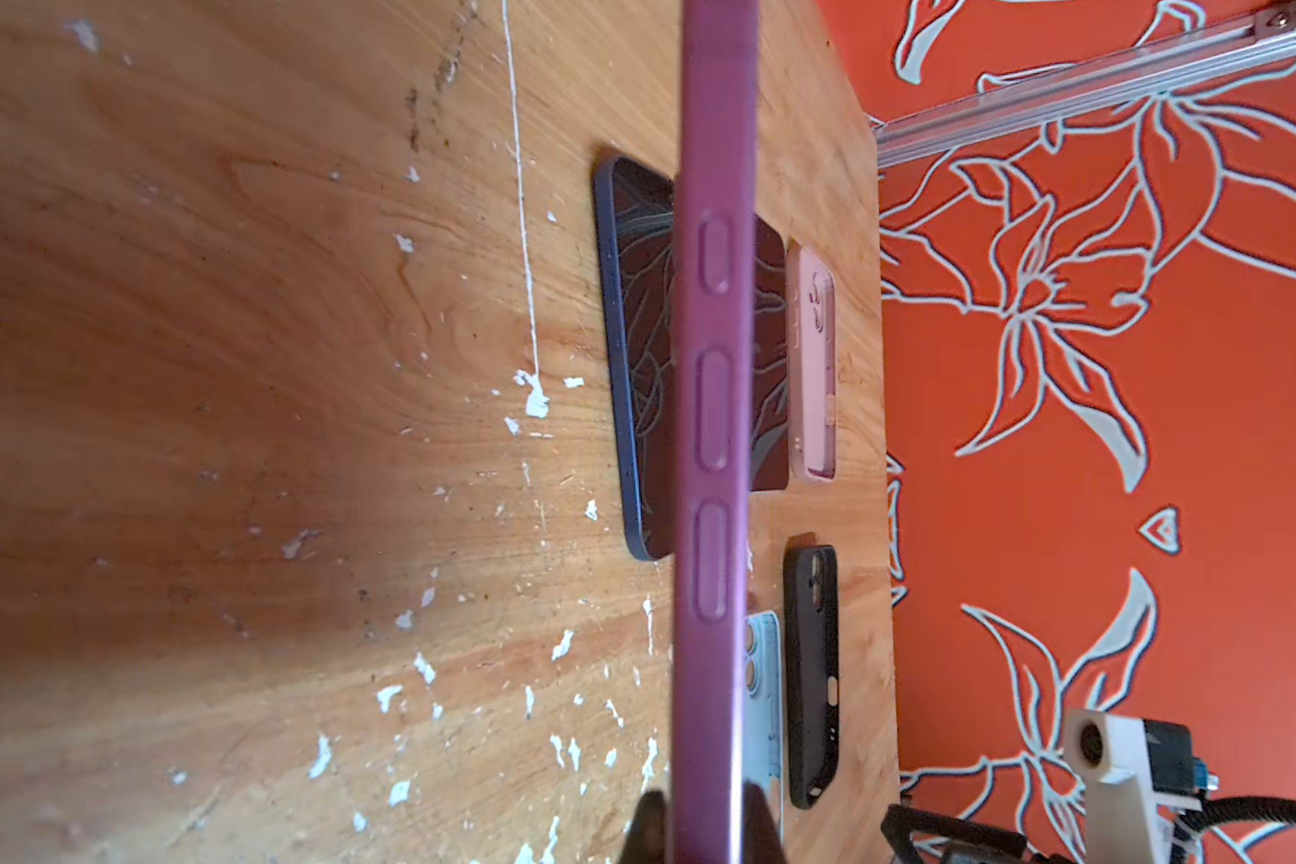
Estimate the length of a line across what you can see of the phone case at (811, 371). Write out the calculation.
True size: about 15.6 cm
Endpoints: (809, 250), (813, 480)
Apparent size = sqrt((813 - 809)^2 + (480 - 250)^2) = 230 px
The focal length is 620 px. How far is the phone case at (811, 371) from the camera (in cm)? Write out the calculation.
Depth = focal length * true size / apparent size = 620 * 15.6 / 230 = 42.1 cm
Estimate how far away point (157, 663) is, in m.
0.113
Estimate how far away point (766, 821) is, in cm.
8.7
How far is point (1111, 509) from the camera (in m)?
0.645
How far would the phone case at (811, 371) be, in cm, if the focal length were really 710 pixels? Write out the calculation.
Depth = focal length * true size / apparent size = 710 * 15.6 / 230 = 48.2 cm
